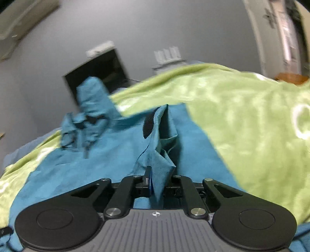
* **the blanket at pixel (241, 120) z-depth (centimeters):** 24.5
* **3D dist the spot at pixel (224, 122) to the blanket at pixel (241, 120) (centimeters):** 3.9
* **more remote of the spot at pixel (224, 122) and the spot at pixel (217, 46):** spot at pixel (217, 46)
* **the spot at pixel (232, 194) vs the spot at pixel (202, 71) farther:** spot at pixel (202, 71)
* **the spot at pixel (173, 56) range from camera (centimeters):** 167.8
* **depth of the spot at pixel (50, 42) (centimeters):** 136.9
* **range to the spot at pixel (178, 58) (centimeters):** 169.1
